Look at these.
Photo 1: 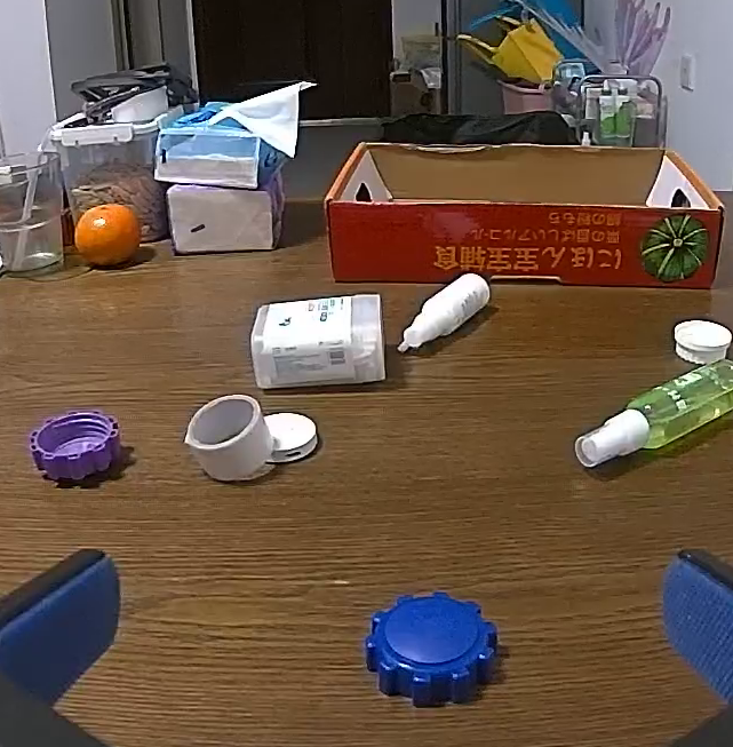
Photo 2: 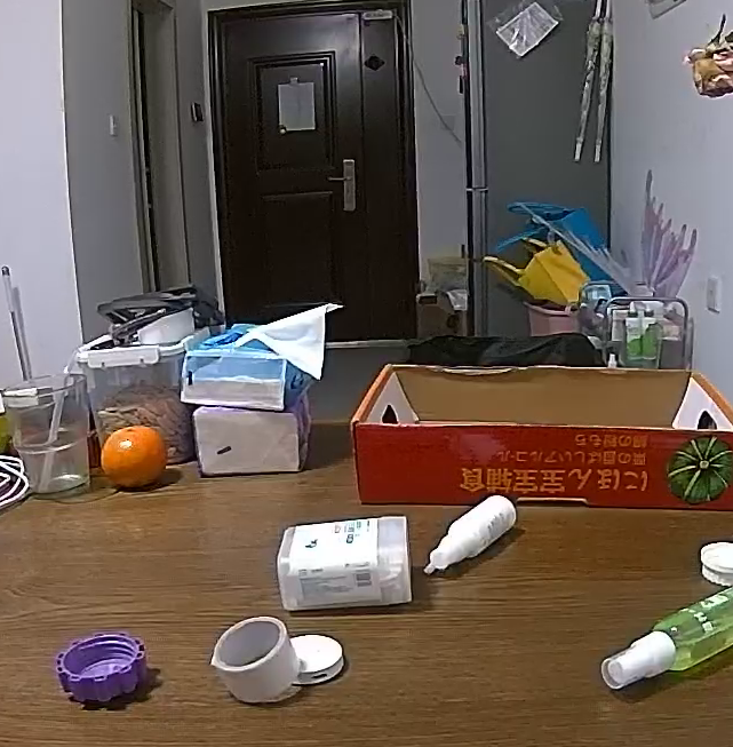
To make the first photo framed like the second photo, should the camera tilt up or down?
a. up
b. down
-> a
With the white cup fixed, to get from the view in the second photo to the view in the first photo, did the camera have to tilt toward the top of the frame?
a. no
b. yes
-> a
